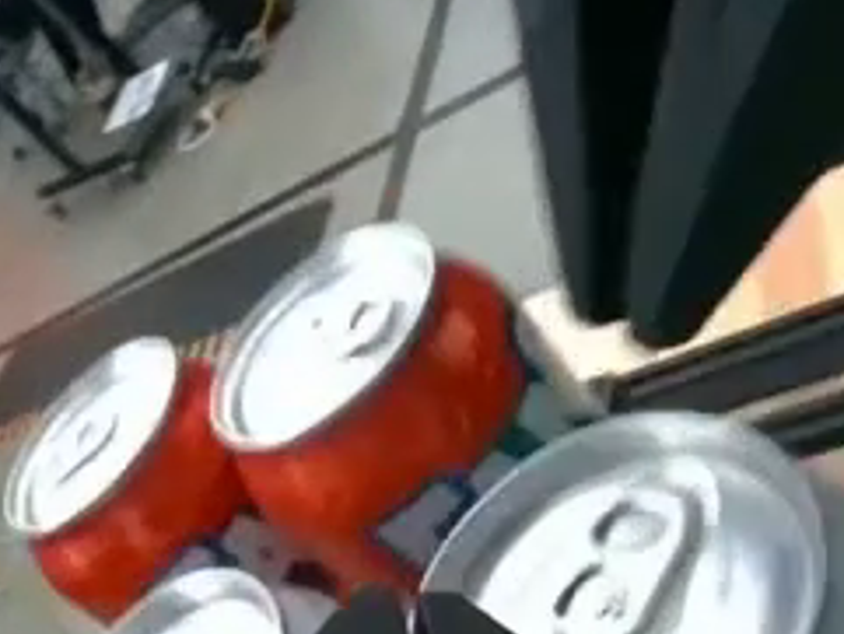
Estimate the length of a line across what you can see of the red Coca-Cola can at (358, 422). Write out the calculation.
Actual span ~ 6.1 cm
Edge pixels: (268, 520), (492, 280)
Apparent span = sqrt((492 - 268)**2 + (520 - 280)**2) = 328 px
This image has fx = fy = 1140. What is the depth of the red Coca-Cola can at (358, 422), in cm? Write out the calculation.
Distance from the camera = focal length * actual span / apparent span = 1140 * 6.1 / 328 = 21.2 cm
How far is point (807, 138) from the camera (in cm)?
12.5
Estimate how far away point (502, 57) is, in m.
2.843
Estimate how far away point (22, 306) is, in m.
3.950
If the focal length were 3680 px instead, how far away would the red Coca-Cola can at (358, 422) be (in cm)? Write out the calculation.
Distance from the camera = focal length * actual span / apparent span = 3680 * 6.1 / 328 = 68.4 cm
